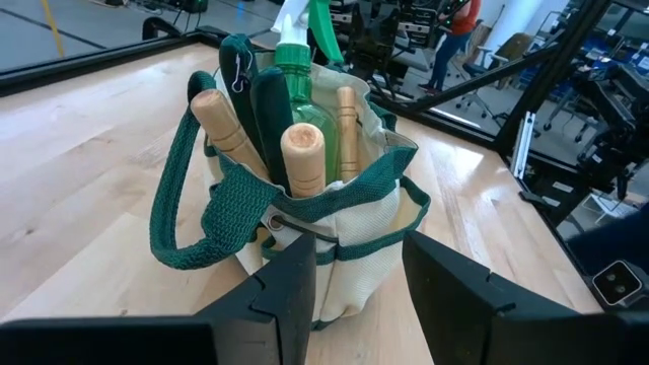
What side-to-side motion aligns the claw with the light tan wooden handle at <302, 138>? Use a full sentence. I need to move sideways to line up with the light tan wooden handle at <302, 138>, and the move is 19 millimetres left.
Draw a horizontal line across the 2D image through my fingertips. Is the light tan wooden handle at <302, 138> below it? No.
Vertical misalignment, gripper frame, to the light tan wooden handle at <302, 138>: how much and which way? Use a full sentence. The up/down offset of the light tan wooden handle at <302, 138> from the tool axis, in the gripper's frame, is 30 millimetres up.
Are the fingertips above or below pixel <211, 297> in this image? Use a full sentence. The fingertips appear above pixel <211, 297> in the image.
